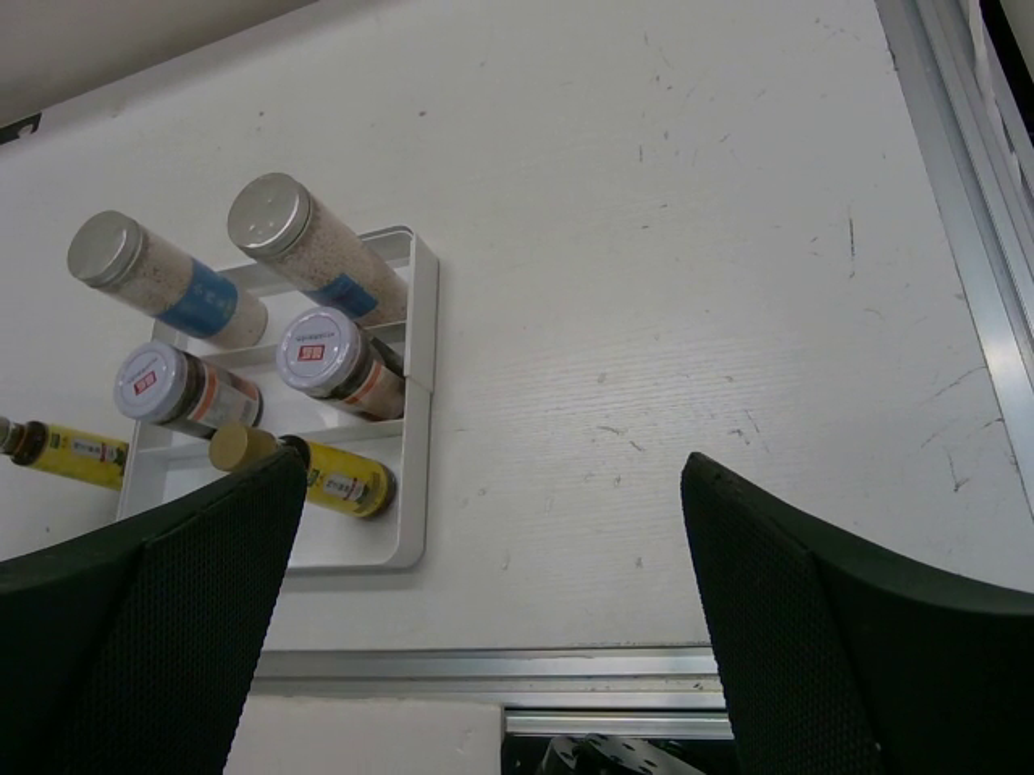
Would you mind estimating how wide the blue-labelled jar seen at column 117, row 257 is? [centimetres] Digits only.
5.7
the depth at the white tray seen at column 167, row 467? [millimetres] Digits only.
564
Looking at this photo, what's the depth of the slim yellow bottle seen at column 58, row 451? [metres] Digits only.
0.501
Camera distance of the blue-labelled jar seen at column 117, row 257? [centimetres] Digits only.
44.2
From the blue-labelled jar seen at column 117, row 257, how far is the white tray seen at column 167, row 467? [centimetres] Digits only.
20.5
